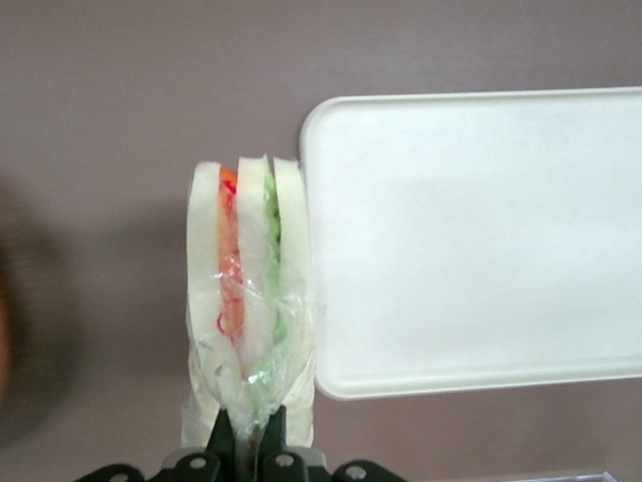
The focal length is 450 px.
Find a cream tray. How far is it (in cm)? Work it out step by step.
Position in the image: (490, 232)
Edges: (485, 93), (495, 387)
Apparent span = √((495 − 485)² + (387 − 93)²) = 294 px
Actual span ≈ 27.3 cm
Distance from the camera = focal length × actual span / apparent span = 450 × 27.3 / 294 = 41.8 cm
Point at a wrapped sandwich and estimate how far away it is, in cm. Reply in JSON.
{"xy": [250, 308], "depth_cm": 14.6}
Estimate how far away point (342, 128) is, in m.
0.36
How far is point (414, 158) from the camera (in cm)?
37.4
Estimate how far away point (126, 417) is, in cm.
42.5
